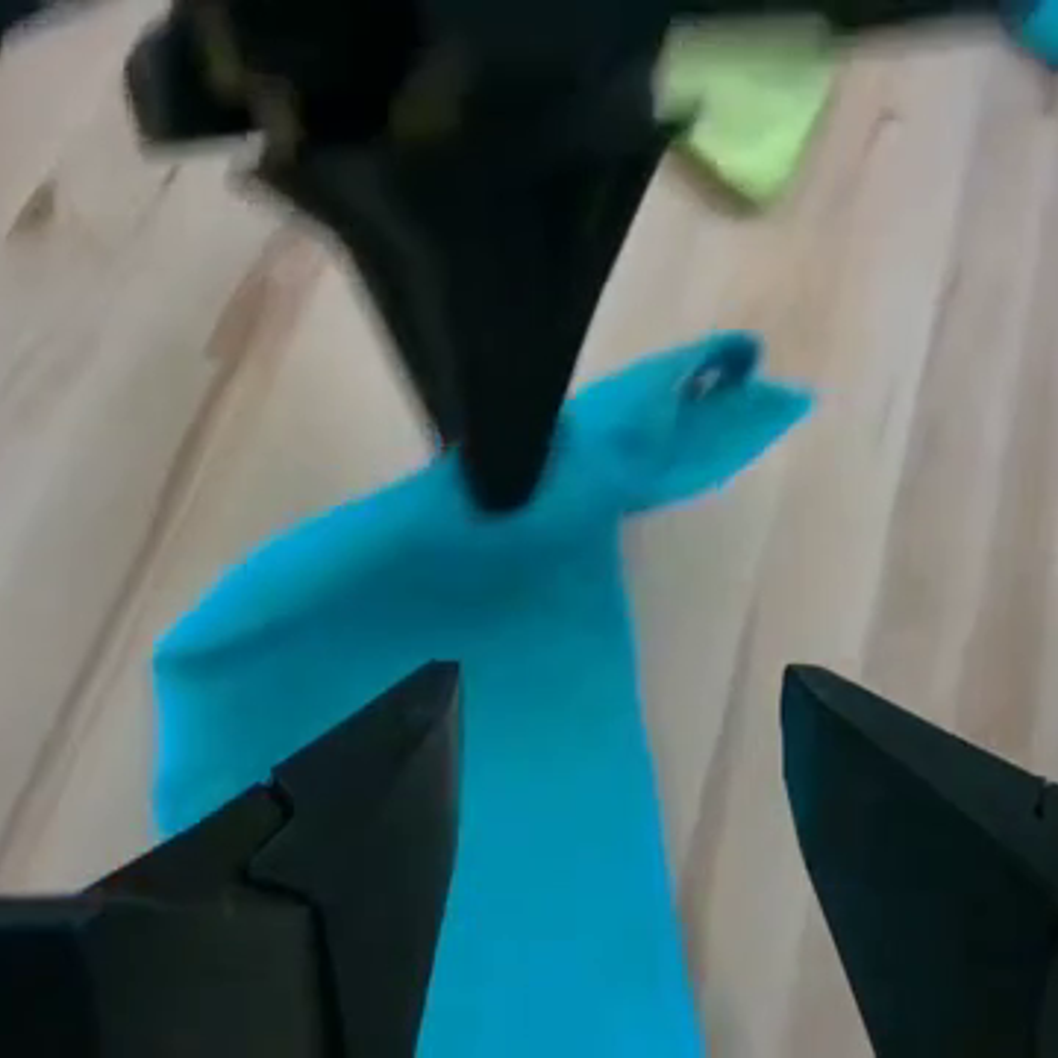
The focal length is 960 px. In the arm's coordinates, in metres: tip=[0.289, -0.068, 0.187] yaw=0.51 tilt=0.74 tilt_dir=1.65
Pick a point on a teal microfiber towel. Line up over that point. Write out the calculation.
Teal microfiber towel: at (407, 583)
Going straight down, the gripper lands at: (349, 791)
Error right in the image ≈ 0.012 m
Error up in the image ≈ 0.060 m
Image right, in the arm's axes = (cos(yaw), sin(yaw)) = (cos(0.51), sin(0.51)) = (0.873, 0.488)
Image up, in the arm's axes = (-sin(yaw), cos(yaw)) = (-0.488, 0.873)
Move = error right * image right + error up * image up = 0.012 * (0.873, 0.488) + 0.060 * (-0.488, 0.873) = (-0.019, 0.058) m
Target = tip + move = (0.289, -0.068) + (-0.019, 0.058) = (0.270, -0.010) m
Distance to move = sqrt((-0.019)^2 + 0.058^2) = 0.061 m
Already lined up (within 0.02 m)? 0.061 >= 0.02, so no
